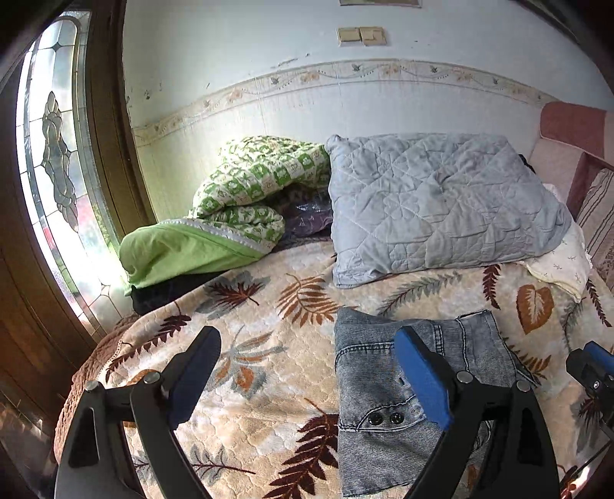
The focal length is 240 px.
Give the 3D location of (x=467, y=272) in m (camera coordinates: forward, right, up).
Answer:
(0.424, 0.350, -0.017)

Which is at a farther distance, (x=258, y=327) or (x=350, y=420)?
(x=258, y=327)

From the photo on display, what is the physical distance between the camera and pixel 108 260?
0.699m

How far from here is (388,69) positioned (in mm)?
584

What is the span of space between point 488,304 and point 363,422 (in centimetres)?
33.8

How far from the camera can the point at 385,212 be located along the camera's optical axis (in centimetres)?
44.8

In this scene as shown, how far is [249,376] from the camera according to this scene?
0.314m

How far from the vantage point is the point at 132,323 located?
0.429 metres

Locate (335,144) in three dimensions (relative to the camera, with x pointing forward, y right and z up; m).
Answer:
(0.547, 0.077, 0.308)

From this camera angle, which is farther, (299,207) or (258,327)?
(299,207)

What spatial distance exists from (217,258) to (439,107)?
892 mm

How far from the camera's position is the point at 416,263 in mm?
444

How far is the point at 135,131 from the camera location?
742 mm

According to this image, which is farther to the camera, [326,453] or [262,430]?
[262,430]

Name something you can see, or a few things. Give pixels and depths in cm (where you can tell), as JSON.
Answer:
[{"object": "grey denim pants", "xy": [376, 365], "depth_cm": 25.0}, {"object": "grey quilted pillow", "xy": [441, 207], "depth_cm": 40.8}, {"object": "stained-glass window", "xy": [58, 173]}, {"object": "green patterned quilt", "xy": [238, 215], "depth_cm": 54.4}, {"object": "leaf-patterned bedspread", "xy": [250, 346], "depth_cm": 36.9}]

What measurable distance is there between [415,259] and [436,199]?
0.133 metres

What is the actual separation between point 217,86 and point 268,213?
645mm

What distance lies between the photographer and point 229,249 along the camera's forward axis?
1.630 ft
